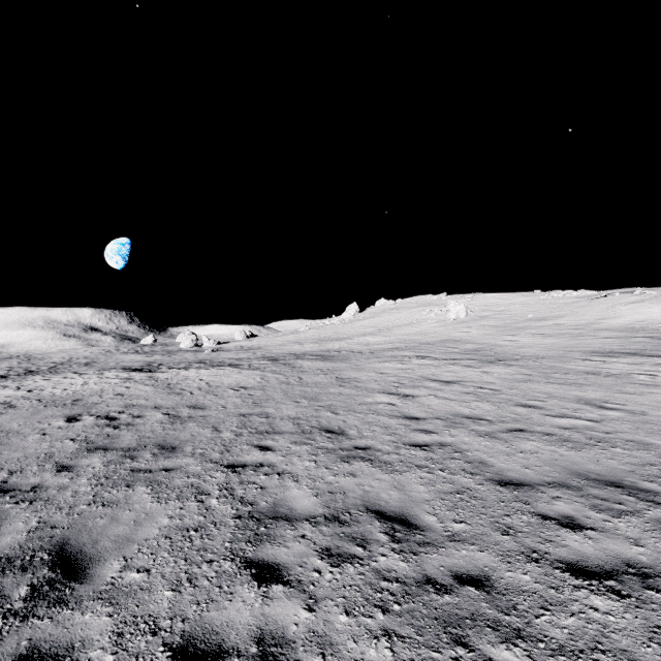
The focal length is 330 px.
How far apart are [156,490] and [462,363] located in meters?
17.1

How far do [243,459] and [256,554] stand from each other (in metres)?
3.26

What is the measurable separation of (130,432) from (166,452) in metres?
2.48

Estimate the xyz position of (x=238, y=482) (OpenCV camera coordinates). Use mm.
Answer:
(-1711, 2820, 6117)

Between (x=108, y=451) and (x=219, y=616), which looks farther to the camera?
(x=108, y=451)

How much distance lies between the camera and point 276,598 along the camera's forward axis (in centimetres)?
342

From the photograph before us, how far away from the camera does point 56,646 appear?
2.94 metres

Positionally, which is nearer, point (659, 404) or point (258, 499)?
point (258, 499)

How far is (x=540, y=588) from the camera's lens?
11.4ft

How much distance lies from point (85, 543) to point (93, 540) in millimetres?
90

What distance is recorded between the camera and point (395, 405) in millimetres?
11406

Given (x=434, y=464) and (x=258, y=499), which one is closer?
(x=258, y=499)

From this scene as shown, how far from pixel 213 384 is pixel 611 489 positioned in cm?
1539

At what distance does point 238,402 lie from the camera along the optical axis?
1270cm

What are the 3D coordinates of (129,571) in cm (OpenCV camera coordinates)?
(-234, 281, 386)

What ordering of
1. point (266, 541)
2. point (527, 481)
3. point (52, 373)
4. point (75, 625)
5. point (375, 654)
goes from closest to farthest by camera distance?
point (375, 654)
point (75, 625)
point (266, 541)
point (527, 481)
point (52, 373)

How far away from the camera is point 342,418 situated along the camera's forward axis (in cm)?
1004

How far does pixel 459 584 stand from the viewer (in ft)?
11.7

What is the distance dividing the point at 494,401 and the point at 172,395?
12.9 meters

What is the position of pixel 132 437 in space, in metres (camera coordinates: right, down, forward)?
(-5.35, 2.89, 8.94)

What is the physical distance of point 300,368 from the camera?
69.6 feet

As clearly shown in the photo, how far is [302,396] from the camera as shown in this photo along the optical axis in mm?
13367

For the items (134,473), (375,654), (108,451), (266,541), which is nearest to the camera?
(375,654)
